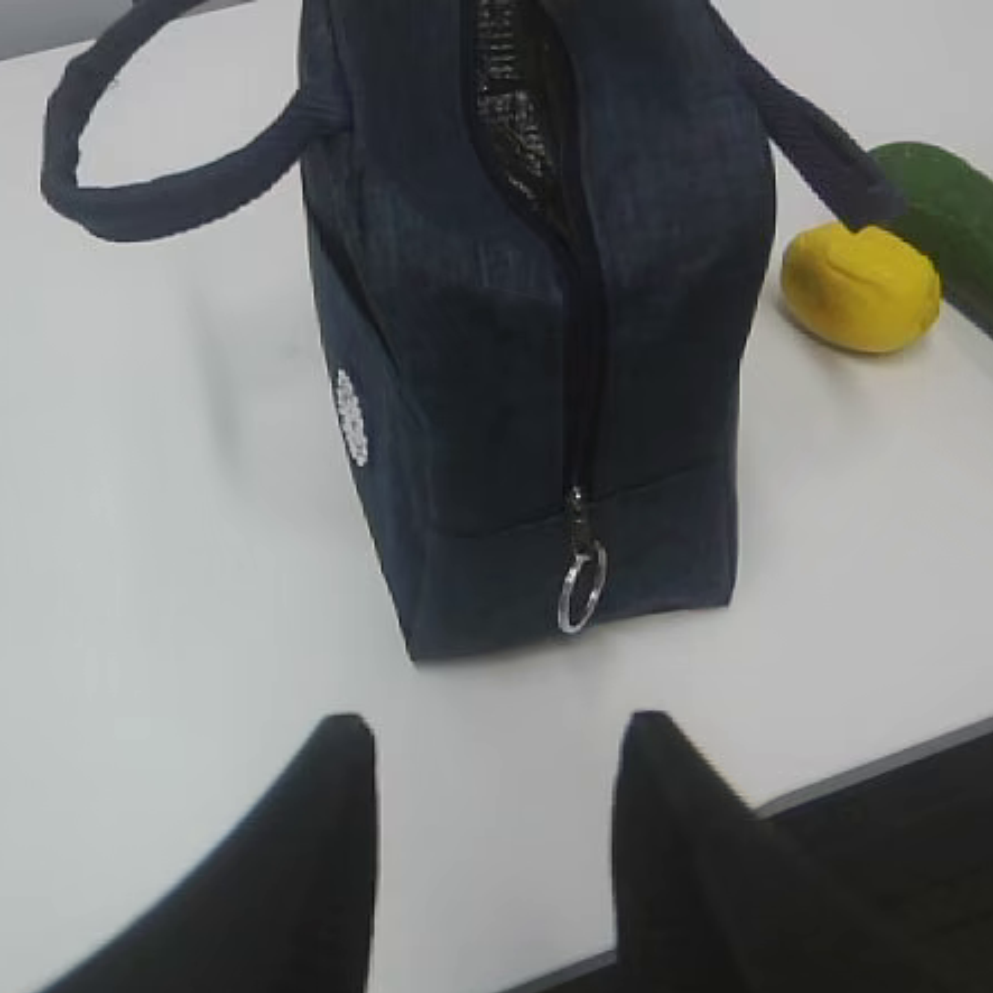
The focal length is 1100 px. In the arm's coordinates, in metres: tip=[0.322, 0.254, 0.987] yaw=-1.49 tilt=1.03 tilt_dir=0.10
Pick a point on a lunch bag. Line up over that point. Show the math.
Lunch bag: pixel (541, 200)
Going straight down, the gripper lands: below the image
Offset right in the image ≈ 0.011 m
Offset up in the image ≈ 0.161 m
Image right, in the arm's axes = (cos(yaw), sin(yaw)) = (cos(-1.49), sin(-1.49)) = (0.081, -0.997)
Image up, in the arm's axes = (-sin(yaw), cos(yaw)) = (0.997, 0.081)
Move = offset right × image right + offset up × image up = 0.011 × (0.081, -0.997) + 0.161 × (0.997, 0.081) = (0.161, 0.002) m
Target = tip + move = (0.322, 0.254) + (0.161, 0.002) = (0.483, 0.256) m
Distance to move = √(0.161² + 0.002²) = 0.161 m
Lined up before moving (within 0.02 m)? 0.161 ≥ 0.02, so no
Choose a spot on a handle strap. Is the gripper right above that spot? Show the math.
Handle strap: pixel (187, 200)
Going straight down, the gripper lands: below the image
Offset right in the image ≈ -0.074 m
Offset up in the image ≈ 0.169 m
Image right, in the arm's axes = (cos(yaw), sin(yaw)) = (cos(-1.49), sin(-1.49)) = (0.081, -0.997)
Image up, in the arm's axes = (-sin(yaw), cos(yaw)) = (0.997, 0.081)
Move = offset right × image right + offset up × image up = -0.074 × (0.081, -0.997) + 0.169 × (0.997, 0.081) = (0.162, 0.087) m
Target = tip + move = (0.322, 0.254) + (0.162, 0.087) = (0.484, 0.341) m
Distance to move = √(0.162² + 0.087²) = 0.184 m
Lined up (within 0.02 m)? 0.184 ≥ 0.02, so no
